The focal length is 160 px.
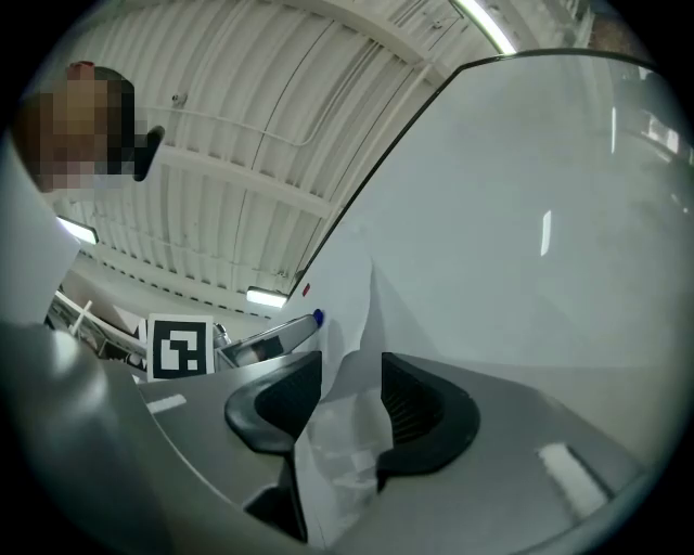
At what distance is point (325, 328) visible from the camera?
0.232m

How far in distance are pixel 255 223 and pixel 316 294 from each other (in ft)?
4.938

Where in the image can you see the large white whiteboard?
[542,218]

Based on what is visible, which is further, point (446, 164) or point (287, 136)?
point (287, 136)

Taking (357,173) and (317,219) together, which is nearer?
(357,173)

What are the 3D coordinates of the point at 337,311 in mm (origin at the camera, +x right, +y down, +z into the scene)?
(-17, 53, 221)

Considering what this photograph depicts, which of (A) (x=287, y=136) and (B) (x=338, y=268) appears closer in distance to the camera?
(B) (x=338, y=268)

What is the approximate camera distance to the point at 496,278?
0.080 meters

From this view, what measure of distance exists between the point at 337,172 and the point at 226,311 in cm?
236.5

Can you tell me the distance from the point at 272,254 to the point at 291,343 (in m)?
1.706

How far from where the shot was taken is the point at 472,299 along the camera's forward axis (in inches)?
3.52

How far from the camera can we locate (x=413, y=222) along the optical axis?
0.516ft

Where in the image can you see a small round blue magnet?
(317, 318)

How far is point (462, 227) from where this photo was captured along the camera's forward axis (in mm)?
110

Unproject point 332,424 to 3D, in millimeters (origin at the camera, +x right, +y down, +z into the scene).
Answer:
(-20, 171, 146)

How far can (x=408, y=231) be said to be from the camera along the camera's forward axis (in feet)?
0.525

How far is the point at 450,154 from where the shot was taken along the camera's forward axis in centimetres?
13.7

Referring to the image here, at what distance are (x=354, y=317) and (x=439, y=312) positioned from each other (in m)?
0.103

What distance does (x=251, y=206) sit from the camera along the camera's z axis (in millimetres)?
1311
